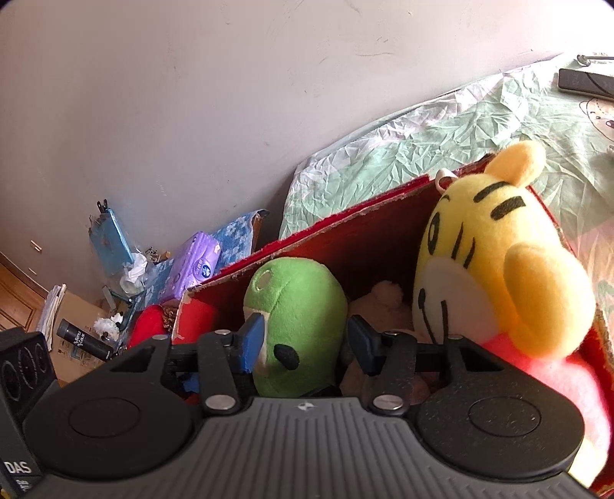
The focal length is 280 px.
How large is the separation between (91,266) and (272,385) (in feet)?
4.372

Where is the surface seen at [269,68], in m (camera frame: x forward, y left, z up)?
(0.434, 0.066, 0.322)

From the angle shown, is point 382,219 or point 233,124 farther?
point 233,124

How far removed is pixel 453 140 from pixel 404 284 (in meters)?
0.281

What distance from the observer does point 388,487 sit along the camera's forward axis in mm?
34

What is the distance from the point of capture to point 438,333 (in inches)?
4.62

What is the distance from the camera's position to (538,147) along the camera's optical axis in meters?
0.089

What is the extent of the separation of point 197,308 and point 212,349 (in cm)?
20.2

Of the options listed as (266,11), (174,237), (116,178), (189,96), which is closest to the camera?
(266,11)

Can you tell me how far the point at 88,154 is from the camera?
23.28 inches

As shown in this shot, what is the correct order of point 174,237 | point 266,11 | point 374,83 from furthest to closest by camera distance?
1. point 174,237
2. point 374,83
3. point 266,11

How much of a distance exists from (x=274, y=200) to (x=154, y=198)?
34.5 cm

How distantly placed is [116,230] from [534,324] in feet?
3.001

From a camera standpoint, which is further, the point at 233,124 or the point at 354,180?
the point at 233,124

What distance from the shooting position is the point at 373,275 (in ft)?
0.694

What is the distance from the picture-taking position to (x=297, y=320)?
0.165 metres

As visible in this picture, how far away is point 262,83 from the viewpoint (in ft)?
1.505

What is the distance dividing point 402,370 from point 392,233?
0.427ft

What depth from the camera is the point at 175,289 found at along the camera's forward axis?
0.482m

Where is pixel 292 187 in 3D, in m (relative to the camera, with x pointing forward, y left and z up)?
(0.533, 0.028, 0.116)

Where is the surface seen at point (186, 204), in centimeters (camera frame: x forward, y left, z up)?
(71.3, 32.2, 11.9)

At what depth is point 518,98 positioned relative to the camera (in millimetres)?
305

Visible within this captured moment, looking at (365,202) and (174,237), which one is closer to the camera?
(365,202)
